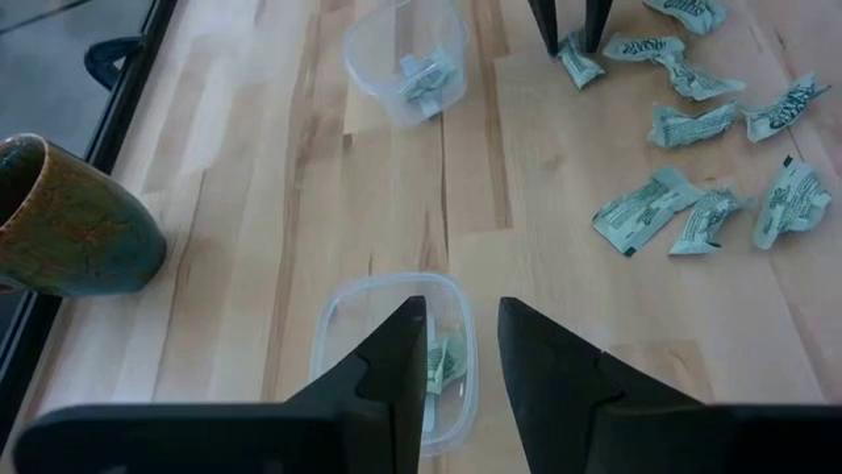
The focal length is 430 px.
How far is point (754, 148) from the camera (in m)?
0.247
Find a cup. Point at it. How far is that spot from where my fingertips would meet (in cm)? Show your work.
Where the fingertips would meet: at (464, 315), depth: about 11.0 cm
Cup: at (83, 244), depth: about 28.5 cm
Forward = object depth - fingertip depth = 28.5 - 11.0 = 17.5 cm
Right of the fingertips: about -24.1 cm
Down from the fingertips: about -1.7 cm
Straight-line distance = sqrt(forward^2 + right^2 + down^2) = sqrt(17.5^2 + (-24.1)^2 + (-1.7)^2) = 29.8 cm
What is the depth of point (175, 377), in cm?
30.3
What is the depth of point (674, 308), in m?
0.224
